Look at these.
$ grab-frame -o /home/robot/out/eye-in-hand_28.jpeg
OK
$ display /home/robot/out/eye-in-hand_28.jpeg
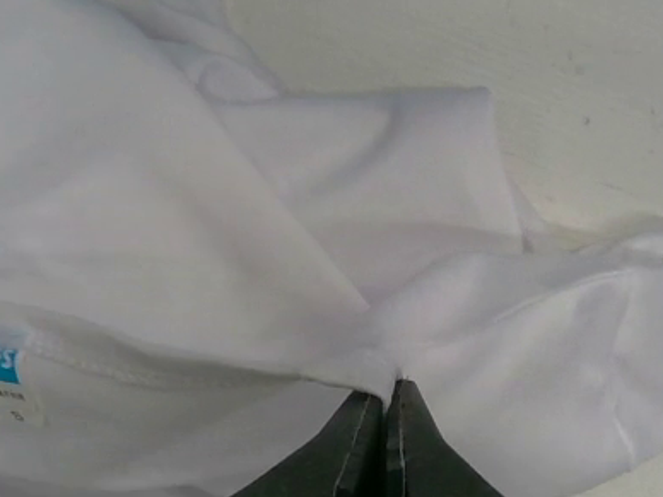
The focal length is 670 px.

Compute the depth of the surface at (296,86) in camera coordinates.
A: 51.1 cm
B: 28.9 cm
B
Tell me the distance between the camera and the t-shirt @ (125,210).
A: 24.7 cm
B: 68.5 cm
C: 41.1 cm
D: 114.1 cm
A
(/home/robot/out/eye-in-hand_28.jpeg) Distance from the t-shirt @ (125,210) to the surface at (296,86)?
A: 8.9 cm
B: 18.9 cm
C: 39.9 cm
A
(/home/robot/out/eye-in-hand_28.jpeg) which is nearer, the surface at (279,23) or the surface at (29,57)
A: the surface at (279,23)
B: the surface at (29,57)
B
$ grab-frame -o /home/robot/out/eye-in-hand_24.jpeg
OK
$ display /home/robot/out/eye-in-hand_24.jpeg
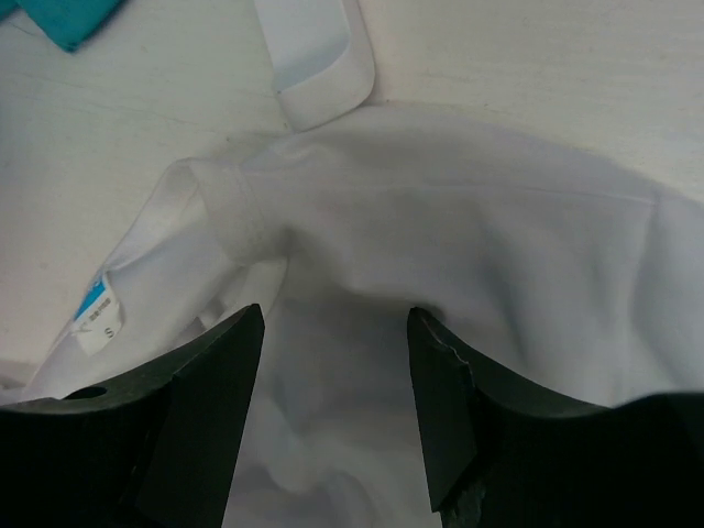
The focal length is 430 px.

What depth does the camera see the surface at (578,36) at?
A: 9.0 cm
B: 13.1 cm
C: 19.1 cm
B
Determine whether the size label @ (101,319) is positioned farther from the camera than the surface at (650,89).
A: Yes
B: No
A
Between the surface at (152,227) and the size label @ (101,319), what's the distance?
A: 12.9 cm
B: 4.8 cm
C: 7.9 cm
B
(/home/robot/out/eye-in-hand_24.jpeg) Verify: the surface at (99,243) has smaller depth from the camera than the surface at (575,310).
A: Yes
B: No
B
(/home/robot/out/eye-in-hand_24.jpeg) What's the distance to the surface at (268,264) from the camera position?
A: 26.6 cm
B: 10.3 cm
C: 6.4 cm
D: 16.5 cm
D
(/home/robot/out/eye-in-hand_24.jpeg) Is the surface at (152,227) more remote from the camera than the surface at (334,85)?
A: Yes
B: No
A
